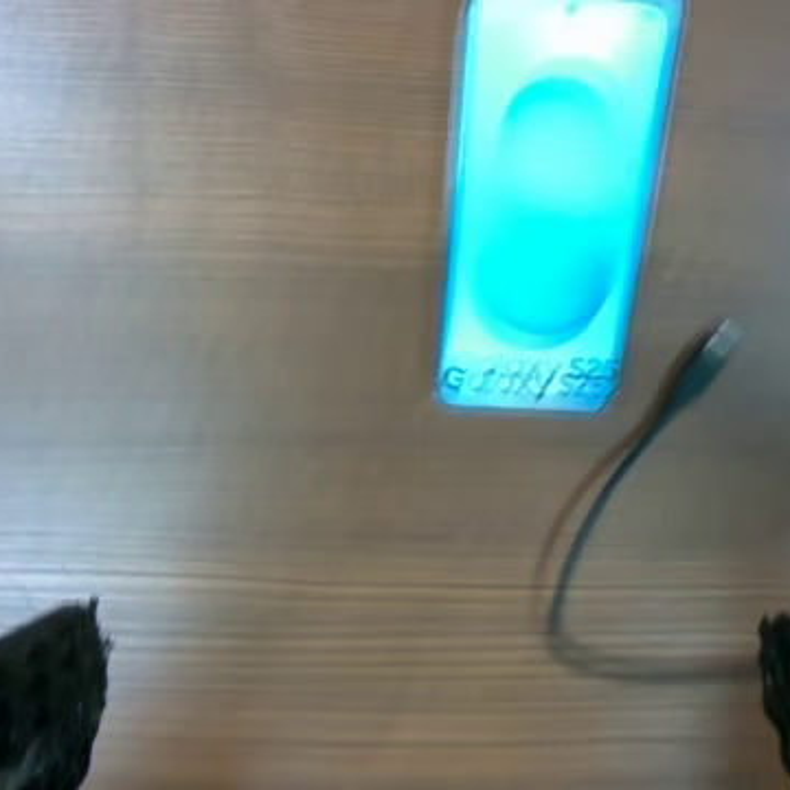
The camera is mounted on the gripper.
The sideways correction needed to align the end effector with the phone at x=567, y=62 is 1.5 inches to the right.
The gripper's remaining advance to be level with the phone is 7.4 inches.
